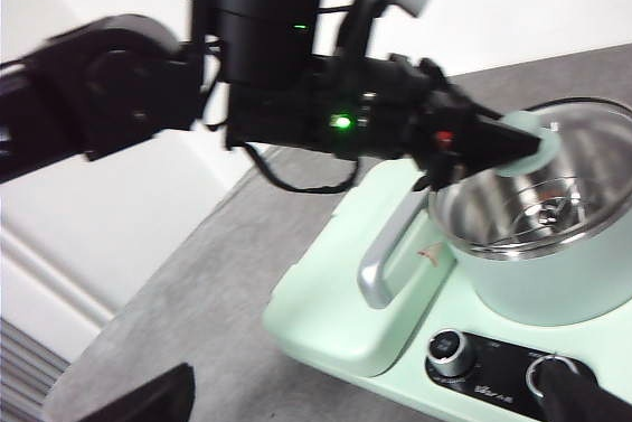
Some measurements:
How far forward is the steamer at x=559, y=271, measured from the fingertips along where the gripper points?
21.0 centimetres

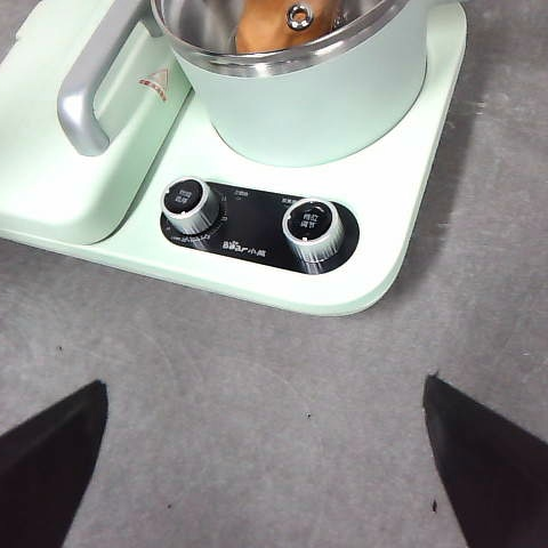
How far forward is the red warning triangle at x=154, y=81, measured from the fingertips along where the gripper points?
28.8 centimetres

